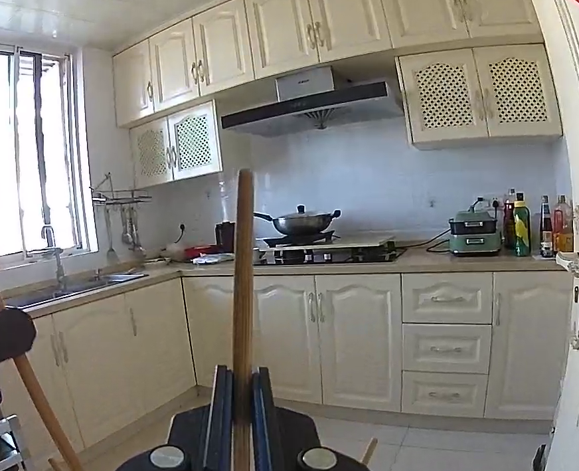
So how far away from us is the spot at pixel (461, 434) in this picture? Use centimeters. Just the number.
155.1

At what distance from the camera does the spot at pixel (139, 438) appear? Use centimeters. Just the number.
176.5

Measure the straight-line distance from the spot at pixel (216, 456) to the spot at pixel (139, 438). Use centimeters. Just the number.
207.3

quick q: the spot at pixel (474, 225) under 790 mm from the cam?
no

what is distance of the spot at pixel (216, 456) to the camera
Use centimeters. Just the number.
7.5

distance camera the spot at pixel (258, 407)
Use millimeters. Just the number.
96

